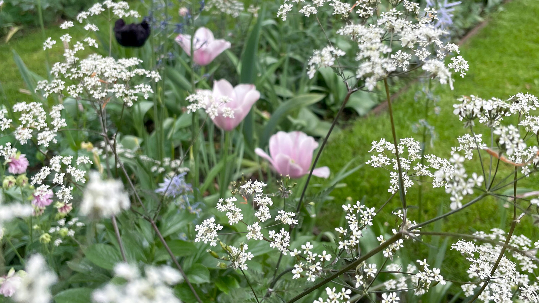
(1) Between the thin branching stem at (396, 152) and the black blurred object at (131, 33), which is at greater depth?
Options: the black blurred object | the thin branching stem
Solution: the black blurred object
